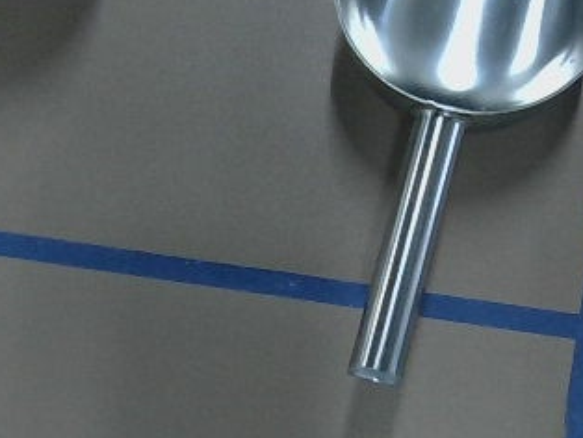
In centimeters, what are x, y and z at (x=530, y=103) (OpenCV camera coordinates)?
(8.0, -3.9, 28.7)

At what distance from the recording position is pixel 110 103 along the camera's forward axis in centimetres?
35.3

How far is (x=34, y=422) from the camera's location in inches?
13.60

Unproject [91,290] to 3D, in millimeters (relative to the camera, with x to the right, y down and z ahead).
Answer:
(-79, 29, 347)

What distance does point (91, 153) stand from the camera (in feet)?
1.155

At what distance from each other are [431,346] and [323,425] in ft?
0.173

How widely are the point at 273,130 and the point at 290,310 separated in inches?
2.80

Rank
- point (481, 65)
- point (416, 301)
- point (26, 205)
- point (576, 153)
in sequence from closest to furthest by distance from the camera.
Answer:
point (416, 301)
point (481, 65)
point (576, 153)
point (26, 205)

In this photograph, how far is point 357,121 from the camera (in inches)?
13.40

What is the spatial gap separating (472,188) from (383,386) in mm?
85

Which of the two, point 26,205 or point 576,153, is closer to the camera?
point 576,153

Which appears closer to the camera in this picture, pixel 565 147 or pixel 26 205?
pixel 565 147

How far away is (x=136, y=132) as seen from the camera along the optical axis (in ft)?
1.150

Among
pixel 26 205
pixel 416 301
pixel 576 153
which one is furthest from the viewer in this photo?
pixel 26 205

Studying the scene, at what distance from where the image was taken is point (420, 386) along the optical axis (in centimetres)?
32.8

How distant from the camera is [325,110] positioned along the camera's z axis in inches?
13.47

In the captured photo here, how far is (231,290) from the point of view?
0.340 meters

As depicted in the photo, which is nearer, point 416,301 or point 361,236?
point 416,301

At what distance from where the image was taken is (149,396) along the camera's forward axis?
34.1 centimetres

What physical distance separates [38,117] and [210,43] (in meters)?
0.075

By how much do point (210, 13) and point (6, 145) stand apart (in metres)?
0.097

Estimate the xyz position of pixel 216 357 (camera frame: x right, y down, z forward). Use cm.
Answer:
(-3.0, 5.5, 33.9)

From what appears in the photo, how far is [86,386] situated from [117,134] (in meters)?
0.101
